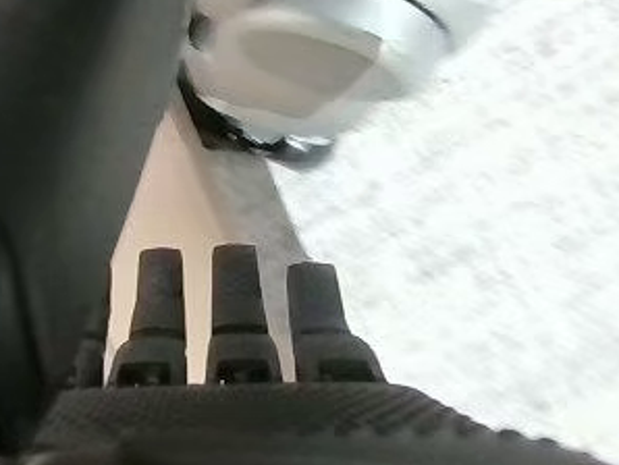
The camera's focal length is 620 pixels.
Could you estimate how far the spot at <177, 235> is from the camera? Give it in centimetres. Roughly 33.5 centimetres from the viewpoint.
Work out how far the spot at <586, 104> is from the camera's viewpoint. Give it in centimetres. That's 53.7 centimetres.
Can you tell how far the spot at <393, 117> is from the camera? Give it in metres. Approximately 0.534 metres.
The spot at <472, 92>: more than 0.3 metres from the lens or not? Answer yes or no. Yes.
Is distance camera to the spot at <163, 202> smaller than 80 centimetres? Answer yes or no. Yes.
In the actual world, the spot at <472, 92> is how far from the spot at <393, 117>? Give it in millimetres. About 60 millimetres.
